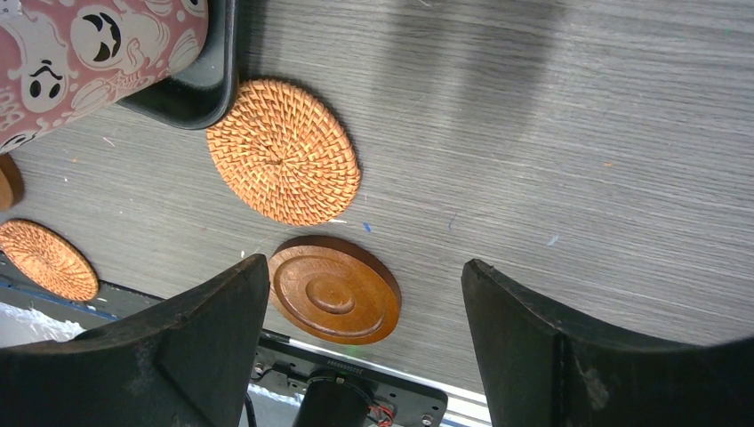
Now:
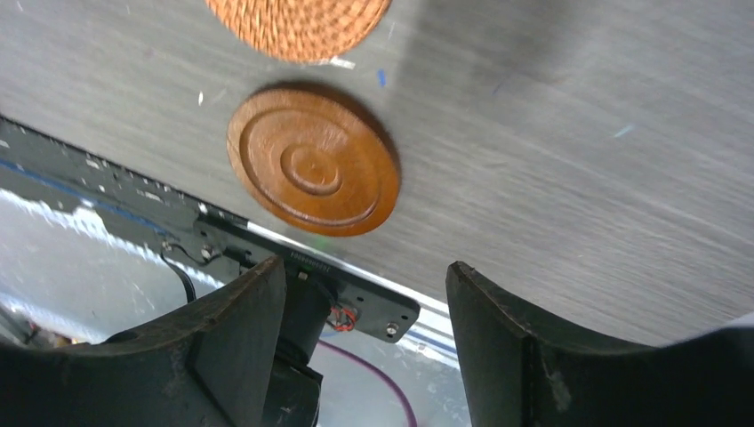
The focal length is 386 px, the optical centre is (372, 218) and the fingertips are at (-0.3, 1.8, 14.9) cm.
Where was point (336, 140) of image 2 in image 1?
[343, 273]
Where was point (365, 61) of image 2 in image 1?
[353, 219]
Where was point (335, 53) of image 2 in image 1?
[330, 217]
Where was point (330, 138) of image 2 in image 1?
[339, 272]
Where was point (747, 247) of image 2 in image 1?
[698, 313]
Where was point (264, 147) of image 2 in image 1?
[292, 284]
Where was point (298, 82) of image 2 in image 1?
[310, 235]
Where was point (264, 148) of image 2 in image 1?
[292, 284]
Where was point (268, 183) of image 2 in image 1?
[299, 309]
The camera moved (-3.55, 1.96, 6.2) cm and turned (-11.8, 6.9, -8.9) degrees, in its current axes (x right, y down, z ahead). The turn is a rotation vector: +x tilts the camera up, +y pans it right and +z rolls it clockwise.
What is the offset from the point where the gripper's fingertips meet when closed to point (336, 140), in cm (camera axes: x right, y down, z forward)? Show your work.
Same point in image 1: (343, 273)
Lens distortion: small
Without the rotation = (343, 273) rotated by (11.8, -6.9, 8.9) degrees = (294, 185)
Disparity in y = 185 - 140 = 45 px
Pixels from centre = 185 - 218 = -33 px
Depth = (focal length * move down - pixels from centre * move ahead) / disparity = (386 * 1.96 - (-33) * 6.2) / 45 = (756.56 - (-204.6)) / 45 = 961.16 / 45 = 21.4 cm
Right of the camera = (x - centre x) * depth / focal length = (336 - 372) * 21.4 / 386 = -2.0 cm
Down from the camera = (y - centre y) * depth / focal length = (140 - 218) * 21.4 / 386 = -4.3 cm
Offset = (right, down, depth) - fingertips = (-2.0, -4.3, 21.4) - (-0.3, 1.8, 14.9) = (-1.7, -6.1, 6.5) cm
Between the fingers? no
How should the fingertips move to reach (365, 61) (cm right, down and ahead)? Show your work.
Same point in image 1: (353, 219)
Lens distortion: small
Without the rotation = (353, 219) rotated by (11.8, -6.9, 8.9) degrees = (311, 131)
Disparity in y = 131 - 61 = 70 px
Pixels from centre = 131 - 218 = -87 px
Depth = (focal length * move down - pixels from centre * move ahead) / disparity = (386 * 1.96 - (-87) * 6.2) / 70 = (756.56 - (-539.4)) / 70 = 1295.96 / 70 = 18.5 cm
Right of the camera = (x - centre x) * depth / focal length = (365 - 372) * 18.5 / 386 = -0.3 cm
Down from the camera = (y - centre y) * depth / focal length = (61 - 218) * 18.5 / 386 = -7.5 cm
Offset = (right, down, depth) - fingertips = (-0.3, -7.5, 18.5) - (-0.3, 1.8, 14.9) = (0.0, -9.3, 3.6) cm
Between the fingers? no
